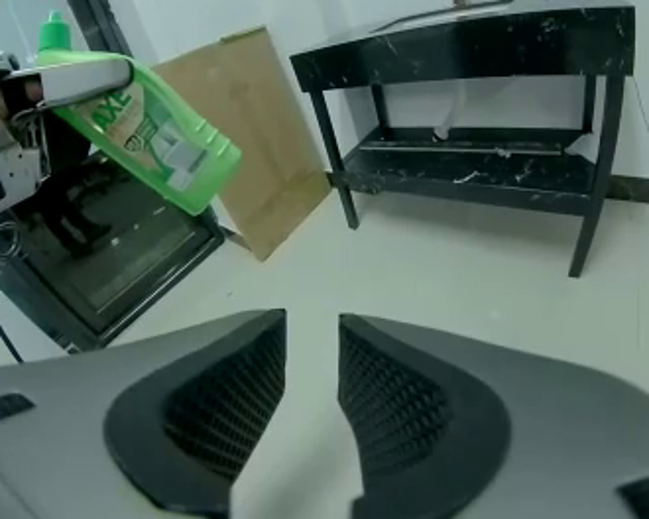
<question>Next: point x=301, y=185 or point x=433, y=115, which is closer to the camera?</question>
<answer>Point x=433, y=115</answer>
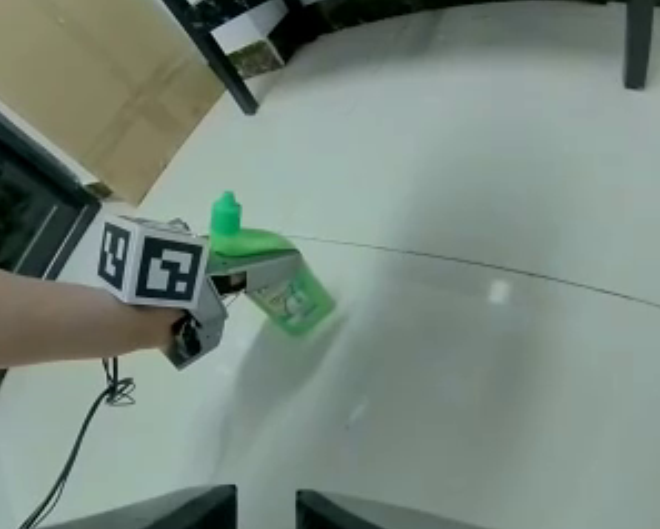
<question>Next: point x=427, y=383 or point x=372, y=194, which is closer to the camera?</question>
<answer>Point x=427, y=383</answer>
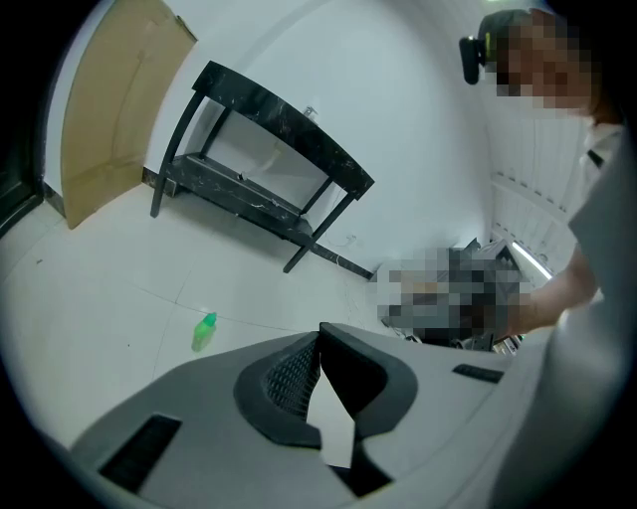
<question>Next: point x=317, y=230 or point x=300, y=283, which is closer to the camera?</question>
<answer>Point x=317, y=230</answer>
